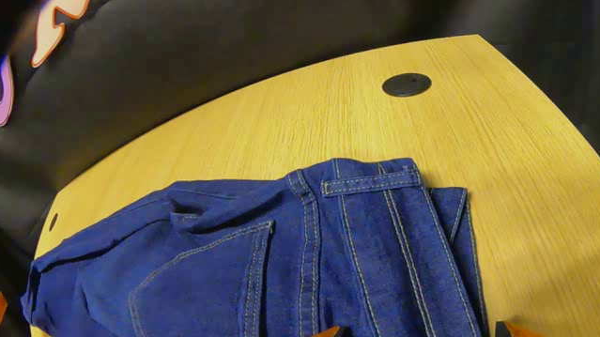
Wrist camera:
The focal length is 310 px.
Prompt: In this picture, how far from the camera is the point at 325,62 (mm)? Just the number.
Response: 433

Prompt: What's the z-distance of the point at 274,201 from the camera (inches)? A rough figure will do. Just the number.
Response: 9

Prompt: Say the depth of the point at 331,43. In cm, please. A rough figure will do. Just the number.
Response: 42

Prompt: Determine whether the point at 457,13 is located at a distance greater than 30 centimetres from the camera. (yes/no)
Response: yes

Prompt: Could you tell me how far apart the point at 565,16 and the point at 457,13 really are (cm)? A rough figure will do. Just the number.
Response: 19

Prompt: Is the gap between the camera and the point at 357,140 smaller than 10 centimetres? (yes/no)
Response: no

